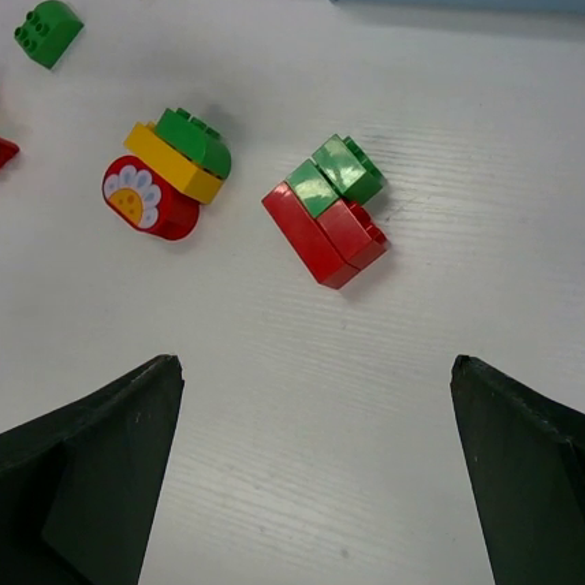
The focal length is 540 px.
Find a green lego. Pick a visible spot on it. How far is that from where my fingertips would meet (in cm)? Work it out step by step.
Where the fingertips would meet: pixel (313, 367), depth ≈ 14.9 cm
Green lego: pixel (49, 28), depth ≈ 41.6 cm
Forward = object depth − fingertip depth = 41.6 − 14.9 = 26.7 cm
Right of the fingertips ≈ -20.6 cm
Down from the fingertips ≈ -22.7 cm
Distance = √(forward² + right² + down²) = √(26.7² + (-20.6)² + (-22.7)²) = 40.7 cm
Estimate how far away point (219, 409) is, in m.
0.346
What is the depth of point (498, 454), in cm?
10.9
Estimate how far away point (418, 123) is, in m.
0.317
